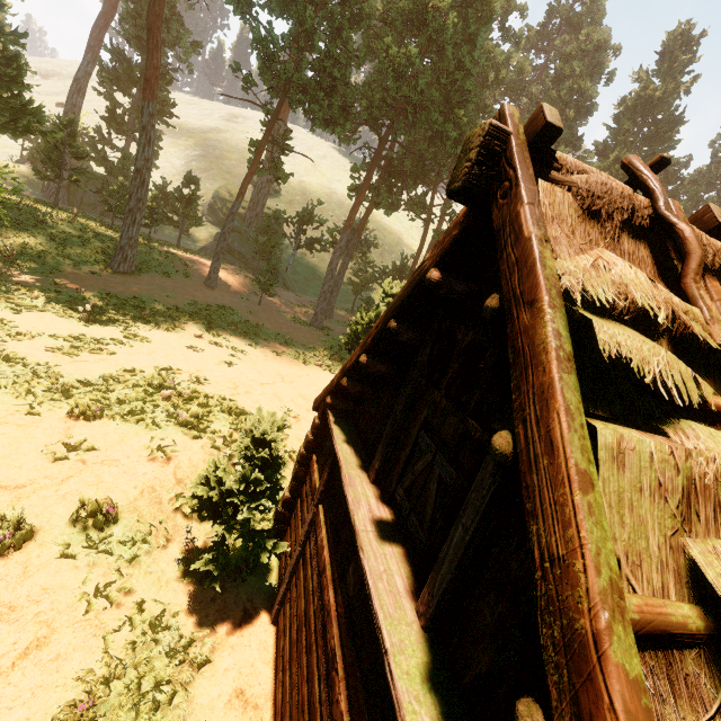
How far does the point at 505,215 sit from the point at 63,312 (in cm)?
1805

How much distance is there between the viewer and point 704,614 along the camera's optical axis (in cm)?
155

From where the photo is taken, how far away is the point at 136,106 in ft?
118

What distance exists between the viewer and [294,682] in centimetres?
484

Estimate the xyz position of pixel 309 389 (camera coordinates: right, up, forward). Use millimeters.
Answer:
(-2451, -1373, 17234)

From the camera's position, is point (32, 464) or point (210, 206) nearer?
point (32, 464)

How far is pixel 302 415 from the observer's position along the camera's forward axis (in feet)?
44.4

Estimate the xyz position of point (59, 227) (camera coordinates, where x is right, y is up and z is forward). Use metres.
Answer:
(-17.96, 7.96, 21.48)

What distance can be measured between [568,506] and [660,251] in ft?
9.23

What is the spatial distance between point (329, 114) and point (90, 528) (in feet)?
76.8

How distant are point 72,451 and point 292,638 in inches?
228

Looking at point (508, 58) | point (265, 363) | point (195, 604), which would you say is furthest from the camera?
point (508, 58)

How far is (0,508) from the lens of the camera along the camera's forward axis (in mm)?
6090

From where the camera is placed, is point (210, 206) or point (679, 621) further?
point (210, 206)

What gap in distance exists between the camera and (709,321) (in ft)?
8.39

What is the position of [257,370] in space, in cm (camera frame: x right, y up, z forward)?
(-469, -44, 1641)

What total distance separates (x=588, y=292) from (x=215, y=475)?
240 inches

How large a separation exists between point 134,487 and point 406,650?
6.80 m

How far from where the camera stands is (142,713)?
4738 mm

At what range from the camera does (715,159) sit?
127ft

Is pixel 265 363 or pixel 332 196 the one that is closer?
pixel 265 363

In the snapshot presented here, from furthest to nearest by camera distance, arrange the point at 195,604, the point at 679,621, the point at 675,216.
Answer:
the point at 195,604
the point at 675,216
the point at 679,621

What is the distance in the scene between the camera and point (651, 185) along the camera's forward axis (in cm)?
316
